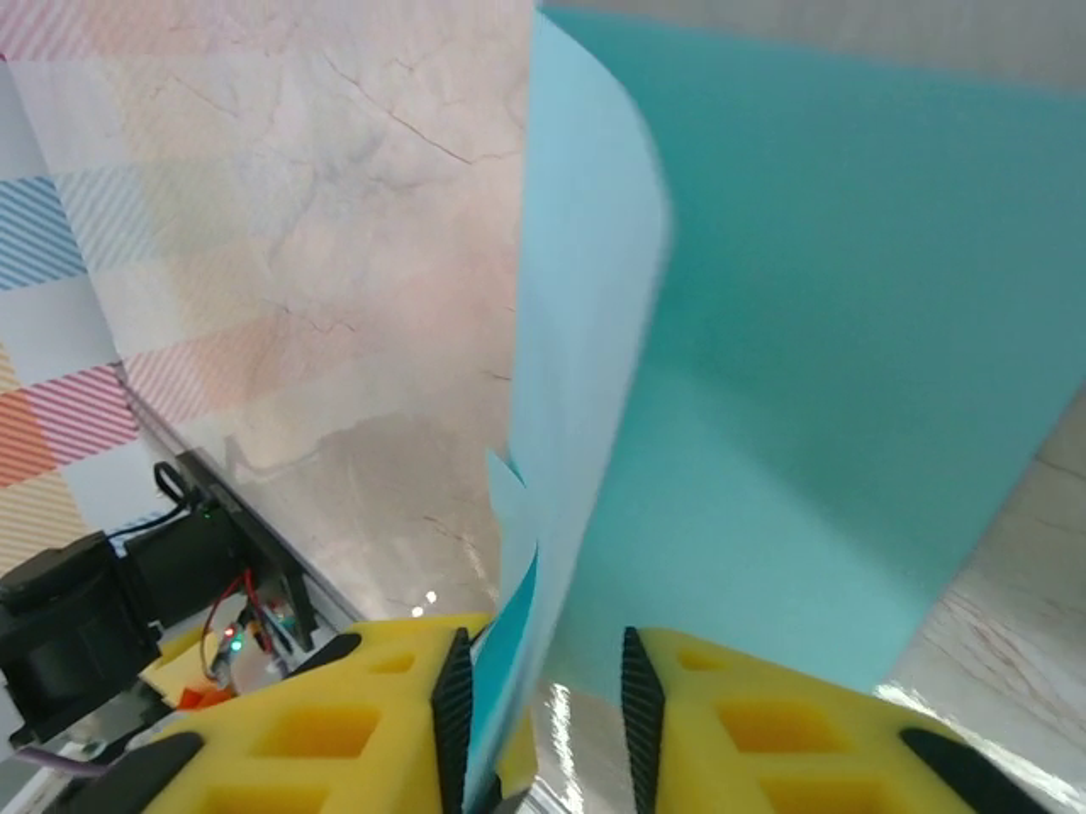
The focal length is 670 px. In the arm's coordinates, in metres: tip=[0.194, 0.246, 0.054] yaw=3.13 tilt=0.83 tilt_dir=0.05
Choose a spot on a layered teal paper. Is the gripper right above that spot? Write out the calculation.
Layered teal paper: pixel (857, 368)
Where the gripper would land: (736, 515)
Gap right in the image ≈ 0.016 m
Gap up in the image ≈ 0.034 m
Image right, in the arm's axes = (cos(yaw), sin(yaw)) = (cos(3.13), sin(3.13)) = (-1.000, 0.012)
Image up, in the arm's axes = (-sin(yaw), cos(yaw)) = (-0.012, -1.000)
Move = gap right * image right + gap up * image up = 0.016 * (-1.000, 0.012) + 0.034 * (-0.012, -1.000) = (-0.016, -0.034) m
Target = tip + move = (0.194, 0.246) + (-0.016, -0.034) = (0.178, 0.212) m
Distance to move = sqrt((-0.016)^2 + (-0.034)^2) = 0.038 m
Lined up (within 0.02 m)? 0.038 >= 0.02, so no
